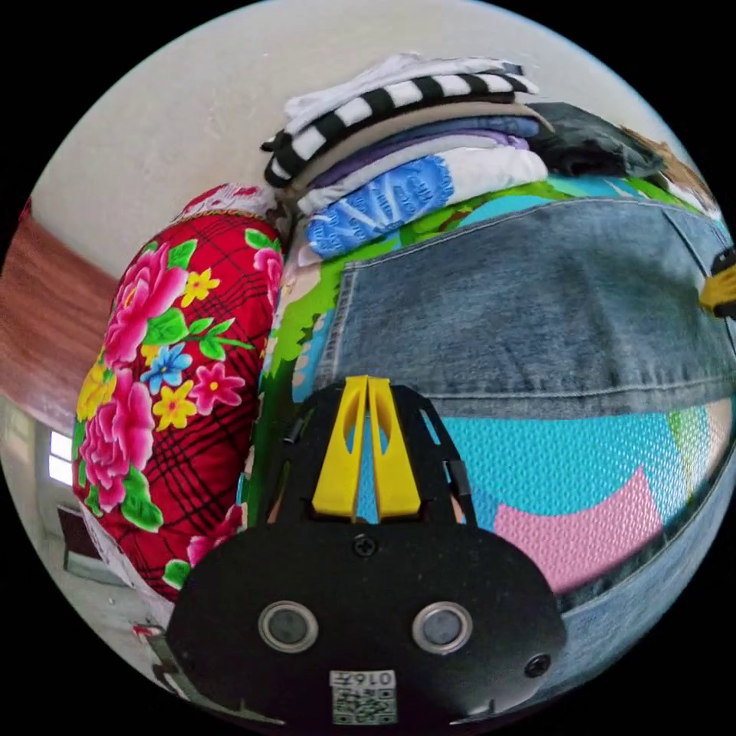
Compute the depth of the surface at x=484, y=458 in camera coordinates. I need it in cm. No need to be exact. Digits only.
15
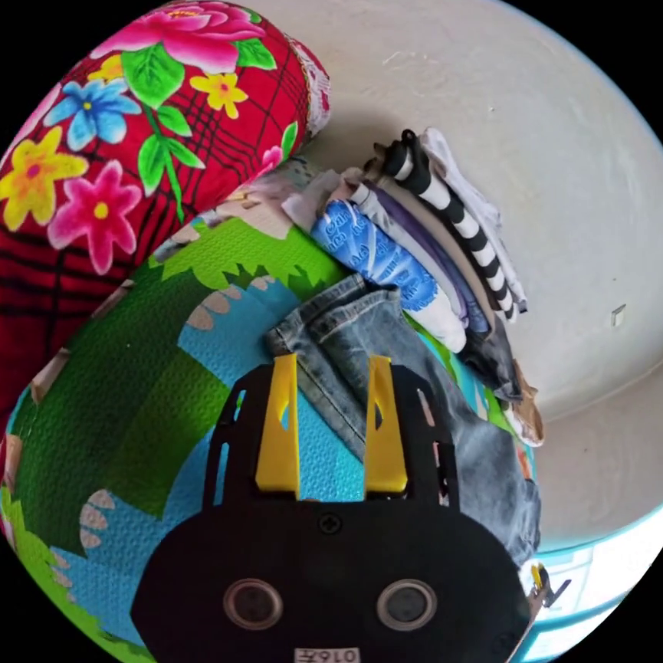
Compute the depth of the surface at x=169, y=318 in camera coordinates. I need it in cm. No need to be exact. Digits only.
16
